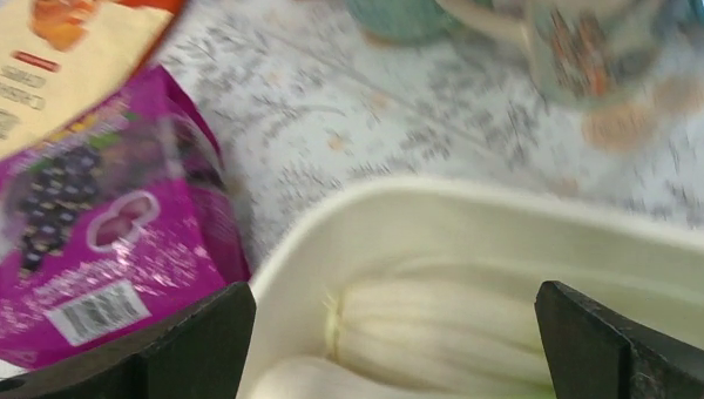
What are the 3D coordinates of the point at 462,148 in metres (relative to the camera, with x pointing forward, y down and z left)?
(0.319, -0.032, -0.070)

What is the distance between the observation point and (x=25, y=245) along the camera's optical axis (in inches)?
11.33

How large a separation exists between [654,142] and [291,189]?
0.23 meters

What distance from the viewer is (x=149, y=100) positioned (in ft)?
1.07

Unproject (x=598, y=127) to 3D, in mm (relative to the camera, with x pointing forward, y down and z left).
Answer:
(296, -44, -149)

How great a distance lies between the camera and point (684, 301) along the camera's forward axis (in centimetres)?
20.0

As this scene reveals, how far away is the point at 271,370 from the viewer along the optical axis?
21.7 centimetres

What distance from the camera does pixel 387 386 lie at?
8.69 inches

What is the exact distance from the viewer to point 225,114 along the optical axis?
15.67 inches

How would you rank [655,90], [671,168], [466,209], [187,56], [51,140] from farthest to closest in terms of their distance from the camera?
[187,56]
[51,140]
[655,90]
[671,168]
[466,209]

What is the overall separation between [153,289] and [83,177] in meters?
0.08

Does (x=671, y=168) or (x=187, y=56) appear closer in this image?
(x=671, y=168)

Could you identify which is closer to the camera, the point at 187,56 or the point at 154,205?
the point at 154,205

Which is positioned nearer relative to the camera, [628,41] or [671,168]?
[628,41]

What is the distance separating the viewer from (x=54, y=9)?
48.2 cm

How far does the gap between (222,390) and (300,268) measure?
0.11m

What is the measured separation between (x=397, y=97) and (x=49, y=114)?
29.3cm

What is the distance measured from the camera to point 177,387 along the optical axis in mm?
101

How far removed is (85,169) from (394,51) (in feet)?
0.71

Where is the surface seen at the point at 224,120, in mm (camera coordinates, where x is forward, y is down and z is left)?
(396, -59, 95)

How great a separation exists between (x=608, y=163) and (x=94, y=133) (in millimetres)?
304

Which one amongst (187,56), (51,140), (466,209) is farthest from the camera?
(187,56)

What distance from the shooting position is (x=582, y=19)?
0.24m
